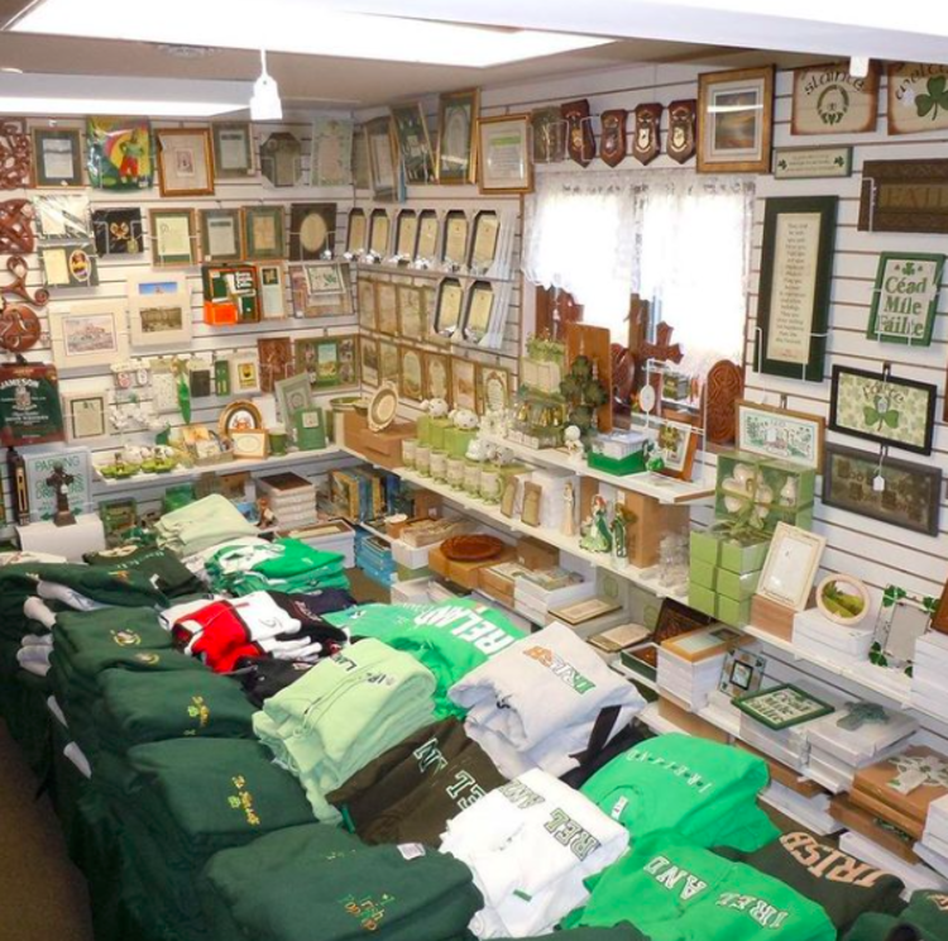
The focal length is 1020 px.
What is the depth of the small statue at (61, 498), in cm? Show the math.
Opposite edges: (58, 464), (62, 526)
Actual size ≈ 36.2 cm
Apparent size = √((62 - 58)² + (526 - 464)²) = 62 px
Depth = focal length × actual size / apparent size = 1020 × 36.2 / 62 = 595.5 cm
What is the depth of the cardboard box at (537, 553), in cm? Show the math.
Opposite edges: (515, 552), (559, 552)
Actual size ≈ 22.0 cm
Apparent size = 559 - 515 = 44 px
Depth = focal length × actual size / apparent size = 1020 × 22.0 / 44 = 510.0 cm
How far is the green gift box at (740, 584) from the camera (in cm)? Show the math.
Opposite edges: (716, 584), (757, 584)
Actual size ≈ 15.8 cm
Apparent size = 757 - 716 = 41 px
Depth = focal length × actual size / apparent size = 1020 × 15.8 / 41 = 393.1 cm
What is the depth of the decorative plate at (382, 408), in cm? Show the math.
Opposite edges: (385, 384), (380, 431)
Actual size ≈ 29.2 cm
Apparent size = √((385 - 380)² + (431 - 384)²) = 47 px
Depth = focal length × actual size / apparent size = 1020 × 29.2 / 47 = 633.7 cm
